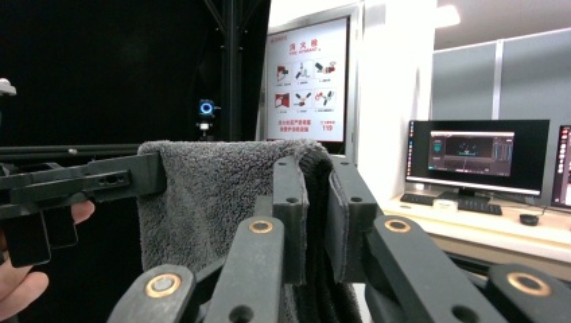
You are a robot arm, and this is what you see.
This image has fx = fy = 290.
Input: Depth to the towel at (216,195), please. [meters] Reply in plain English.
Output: The camera is separated from the towel at (216,195) by 0.152 meters.
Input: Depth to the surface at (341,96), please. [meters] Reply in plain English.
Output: The camera is separated from the surface at (341,96) by 1.448 meters.
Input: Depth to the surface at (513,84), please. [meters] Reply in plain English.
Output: The camera is separated from the surface at (513,84) by 1.548 meters.
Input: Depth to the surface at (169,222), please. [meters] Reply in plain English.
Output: The camera is separated from the surface at (169,222) by 0.179 meters.
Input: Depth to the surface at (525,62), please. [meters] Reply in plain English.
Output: The camera is separated from the surface at (525,62) by 1.503 meters.
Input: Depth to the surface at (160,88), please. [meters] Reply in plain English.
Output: The camera is separated from the surface at (160,88) by 1.347 meters.
